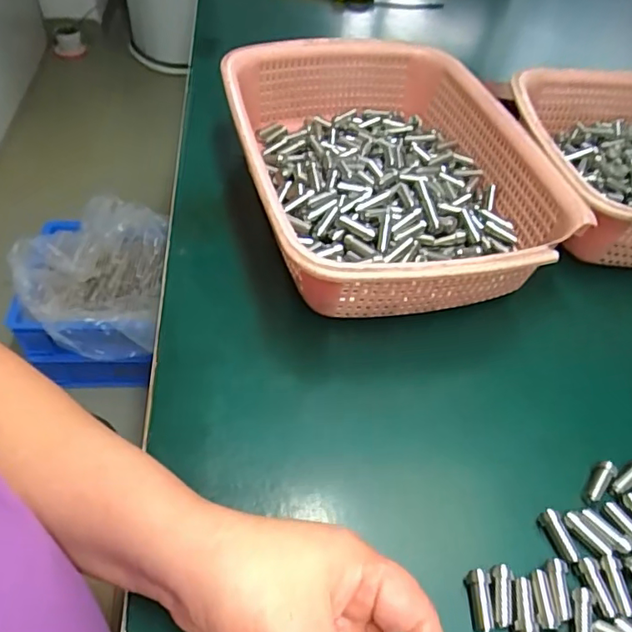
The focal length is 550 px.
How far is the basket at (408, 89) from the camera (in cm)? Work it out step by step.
Opposite edges: (262, 206), (589, 206)
True size ≈ 25.0 cm
Size in pixels = 589 − 262 = 327 px
Distance = focal length × true size ÷ size in pixels = 550 × 25.0 ÷ 327 = 42.0 cm
